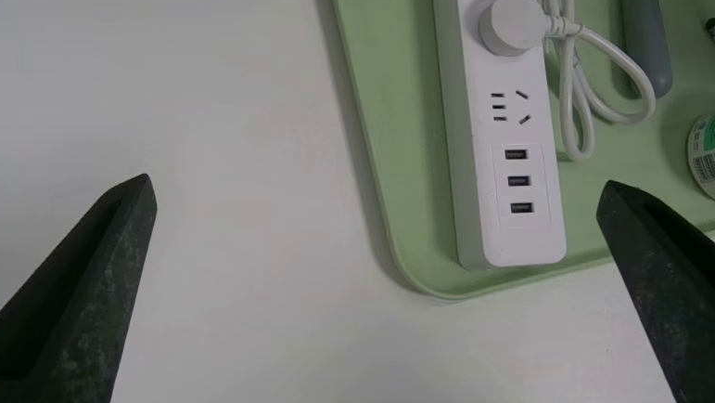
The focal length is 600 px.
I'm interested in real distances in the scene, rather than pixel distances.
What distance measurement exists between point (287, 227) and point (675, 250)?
22.4 centimetres

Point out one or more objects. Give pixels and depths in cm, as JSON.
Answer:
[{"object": "tray", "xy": [386, 156], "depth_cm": 32.7}]

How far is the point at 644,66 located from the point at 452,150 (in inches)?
5.29

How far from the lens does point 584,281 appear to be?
350mm

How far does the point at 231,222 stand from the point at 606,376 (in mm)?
228

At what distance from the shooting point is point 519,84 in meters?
0.32

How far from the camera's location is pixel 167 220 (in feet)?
0.96

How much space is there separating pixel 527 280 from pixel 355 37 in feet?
0.53

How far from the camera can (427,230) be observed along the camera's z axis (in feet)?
1.07

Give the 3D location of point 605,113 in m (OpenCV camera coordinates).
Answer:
(0.146, -0.052, 0.361)

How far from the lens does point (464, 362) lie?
0.32 metres

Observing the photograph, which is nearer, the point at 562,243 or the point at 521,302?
the point at 562,243

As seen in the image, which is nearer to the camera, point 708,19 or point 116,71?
point 116,71

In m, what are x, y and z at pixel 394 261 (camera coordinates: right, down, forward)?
(0.019, 0.031, 0.314)

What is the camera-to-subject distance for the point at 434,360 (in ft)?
1.04

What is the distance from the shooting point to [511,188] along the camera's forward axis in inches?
12.21

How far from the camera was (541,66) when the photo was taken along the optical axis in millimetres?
327

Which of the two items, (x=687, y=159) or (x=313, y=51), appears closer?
(x=313, y=51)
